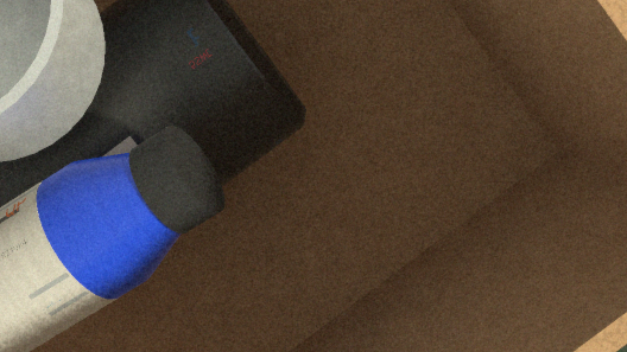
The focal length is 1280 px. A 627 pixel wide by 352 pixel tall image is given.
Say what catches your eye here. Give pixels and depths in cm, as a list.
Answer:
- bottle (45, 260): 37.5 cm

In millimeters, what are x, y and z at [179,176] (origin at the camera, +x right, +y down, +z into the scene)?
(-38, 0, 370)

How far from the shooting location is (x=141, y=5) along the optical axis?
1.399ft

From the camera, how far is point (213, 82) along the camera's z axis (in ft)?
1.367

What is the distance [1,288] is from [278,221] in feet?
0.458

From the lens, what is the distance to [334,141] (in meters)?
0.492

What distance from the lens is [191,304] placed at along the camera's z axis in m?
0.497

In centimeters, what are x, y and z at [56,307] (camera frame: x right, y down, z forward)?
(-7.6, 3.9, 38.3)

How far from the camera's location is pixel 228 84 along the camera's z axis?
1.370 feet

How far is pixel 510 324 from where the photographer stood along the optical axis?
0.330m

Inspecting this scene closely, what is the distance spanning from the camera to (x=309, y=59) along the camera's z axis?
48.9 cm

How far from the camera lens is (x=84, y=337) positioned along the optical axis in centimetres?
49.8
